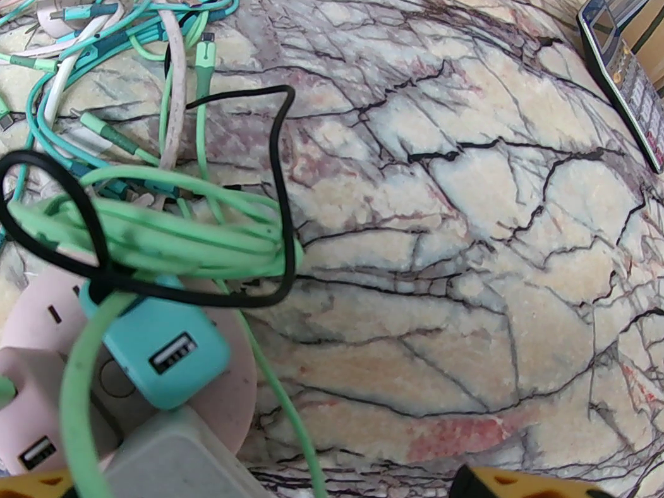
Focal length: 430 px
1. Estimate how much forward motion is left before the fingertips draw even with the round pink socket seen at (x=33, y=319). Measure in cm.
5.0 cm forward.
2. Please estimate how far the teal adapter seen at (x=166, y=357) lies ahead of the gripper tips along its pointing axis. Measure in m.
Around 0.019 m forward.
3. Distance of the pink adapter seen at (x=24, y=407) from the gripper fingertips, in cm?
Something like 7.0 cm.
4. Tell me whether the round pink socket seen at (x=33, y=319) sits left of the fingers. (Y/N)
Y
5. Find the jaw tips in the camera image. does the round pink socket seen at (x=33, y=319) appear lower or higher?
The round pink socket seen at (x=33, y=319) is higher in the camera image.
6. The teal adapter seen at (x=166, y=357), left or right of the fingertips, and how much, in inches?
About 1.2 in left, I think.
